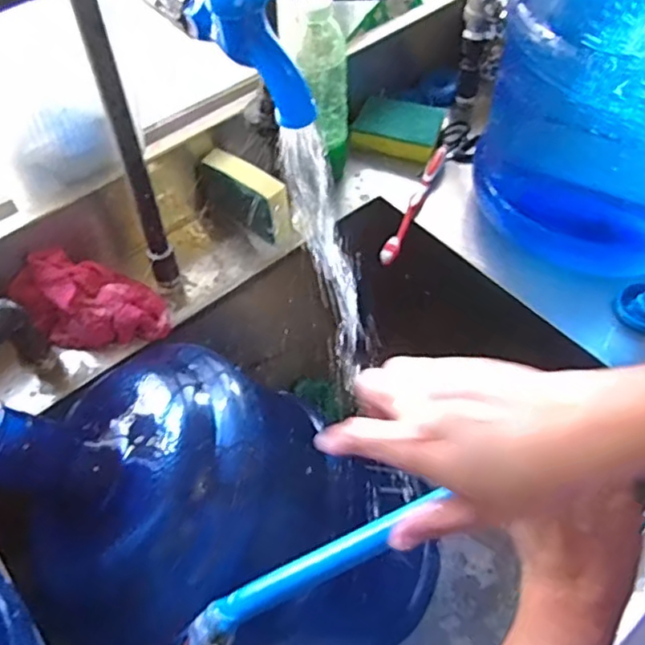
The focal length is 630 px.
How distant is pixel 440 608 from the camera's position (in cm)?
79.1

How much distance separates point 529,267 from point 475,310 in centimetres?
14.0

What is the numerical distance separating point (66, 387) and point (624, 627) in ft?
1.709

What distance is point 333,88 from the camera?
0.671m

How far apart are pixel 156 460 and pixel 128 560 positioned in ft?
0.263

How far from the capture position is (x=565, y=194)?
686mm

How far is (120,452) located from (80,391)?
0.459 ft

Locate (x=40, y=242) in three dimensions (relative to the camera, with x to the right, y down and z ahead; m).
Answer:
(-0.289, -0.082, 0.645)

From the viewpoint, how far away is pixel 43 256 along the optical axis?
60.3cm

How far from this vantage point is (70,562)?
502 mm

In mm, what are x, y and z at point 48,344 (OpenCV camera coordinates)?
(-266, 21, 611)

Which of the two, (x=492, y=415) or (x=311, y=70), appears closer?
(x=492, y=415)

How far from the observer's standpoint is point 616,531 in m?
0.353

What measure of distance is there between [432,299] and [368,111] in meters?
0.245

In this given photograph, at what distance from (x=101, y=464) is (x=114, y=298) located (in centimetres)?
17.7

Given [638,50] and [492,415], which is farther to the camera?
[638,50]

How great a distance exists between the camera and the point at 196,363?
0.542m

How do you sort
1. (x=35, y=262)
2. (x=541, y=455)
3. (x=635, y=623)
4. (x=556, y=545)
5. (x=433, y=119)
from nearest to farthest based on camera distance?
(x=541, y=455)
(x=556, y=545)
(x=635, y=623)
(x=35, y=262)
(x=433, y=119)

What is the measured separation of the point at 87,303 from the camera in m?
0.607

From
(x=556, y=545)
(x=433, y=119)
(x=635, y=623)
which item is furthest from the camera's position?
(x=433, y=119)

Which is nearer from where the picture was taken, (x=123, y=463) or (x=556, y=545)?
(x=556, y=545)

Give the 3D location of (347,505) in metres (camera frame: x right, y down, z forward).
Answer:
(0.022, 0.162, 0.563)

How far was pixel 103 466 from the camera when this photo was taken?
49.9cm
